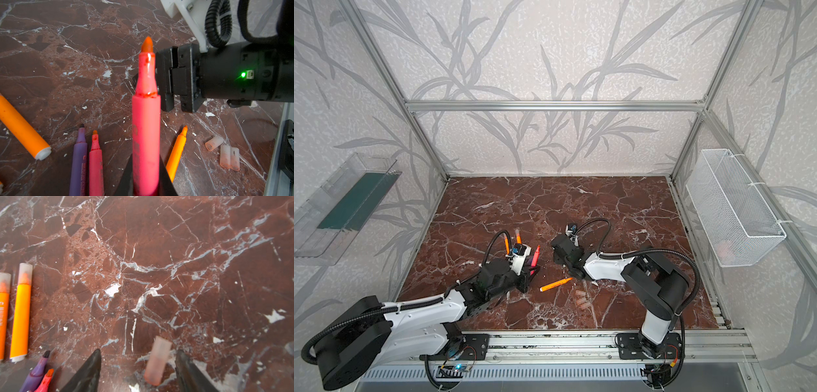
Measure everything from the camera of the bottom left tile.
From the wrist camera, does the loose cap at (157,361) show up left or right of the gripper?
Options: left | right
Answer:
right
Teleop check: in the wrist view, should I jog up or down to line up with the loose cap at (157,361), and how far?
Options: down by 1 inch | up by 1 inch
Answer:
down by 1 inch
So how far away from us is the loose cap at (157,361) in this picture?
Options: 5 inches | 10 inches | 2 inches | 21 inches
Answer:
5 inches
